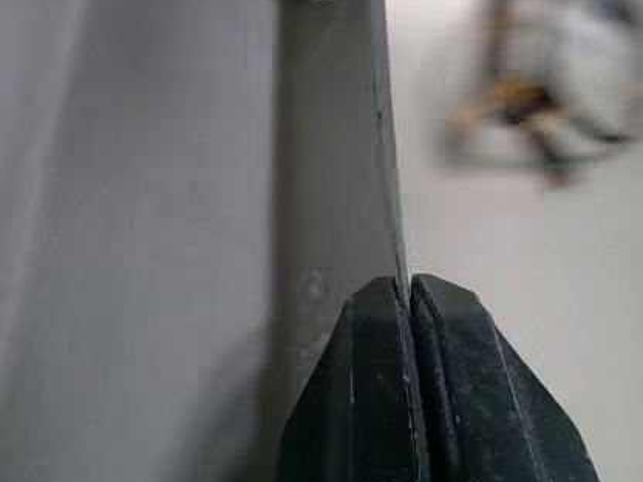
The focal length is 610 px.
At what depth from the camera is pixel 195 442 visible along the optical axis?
3.67 inches

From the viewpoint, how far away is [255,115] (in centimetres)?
13.9

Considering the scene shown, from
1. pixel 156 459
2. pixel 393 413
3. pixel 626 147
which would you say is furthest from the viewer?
pixel 626 147

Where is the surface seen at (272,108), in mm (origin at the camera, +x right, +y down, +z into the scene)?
(-11, -31, 142)

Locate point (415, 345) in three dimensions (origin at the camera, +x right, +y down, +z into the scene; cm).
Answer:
(1.2, 1.3, 7.6)

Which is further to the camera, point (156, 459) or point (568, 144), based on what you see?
point (568, 144)

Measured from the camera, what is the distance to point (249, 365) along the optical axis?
106 mm

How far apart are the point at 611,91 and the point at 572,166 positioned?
0.03m

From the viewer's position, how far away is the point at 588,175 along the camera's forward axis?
5.70 inches

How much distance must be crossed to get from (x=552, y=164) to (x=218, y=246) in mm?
83

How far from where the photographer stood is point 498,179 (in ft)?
0.46

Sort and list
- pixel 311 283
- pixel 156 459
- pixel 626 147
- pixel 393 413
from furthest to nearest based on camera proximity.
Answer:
pixel 626 147 > pixel 311 283 > pixel 156 459 > pixel 393 413

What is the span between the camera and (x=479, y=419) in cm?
6.2

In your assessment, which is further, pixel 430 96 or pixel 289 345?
pixel 430 96

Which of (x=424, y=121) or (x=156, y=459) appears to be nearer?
(x=156, y=459)

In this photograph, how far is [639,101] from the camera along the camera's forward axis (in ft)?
0.52

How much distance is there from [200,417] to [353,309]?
0.03m

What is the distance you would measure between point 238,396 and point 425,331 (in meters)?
0.04

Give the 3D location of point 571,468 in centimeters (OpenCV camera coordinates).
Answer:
(2.5, 2.3, 5.9)

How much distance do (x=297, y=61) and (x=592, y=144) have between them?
0.248ft

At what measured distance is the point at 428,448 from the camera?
2.55 inches

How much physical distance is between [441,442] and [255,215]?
72mm

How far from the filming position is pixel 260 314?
0.11 m
